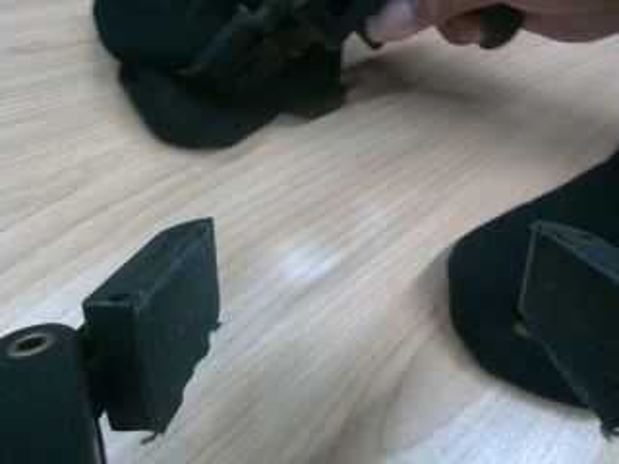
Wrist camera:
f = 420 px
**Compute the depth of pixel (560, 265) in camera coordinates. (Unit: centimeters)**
Approximately 8.2 centimeters.

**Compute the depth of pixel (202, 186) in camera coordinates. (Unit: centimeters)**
Approximately 16.6 centimeters.

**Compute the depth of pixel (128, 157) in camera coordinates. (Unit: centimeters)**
Approximately 17.0 centimeters.

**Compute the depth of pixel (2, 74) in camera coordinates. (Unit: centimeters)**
Approximately 18.8 centimeters.

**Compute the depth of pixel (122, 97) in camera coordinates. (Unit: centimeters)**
Approximately 19.1 centimeters.

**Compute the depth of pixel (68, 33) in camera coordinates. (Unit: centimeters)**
Approximately 21.4 centimeters.

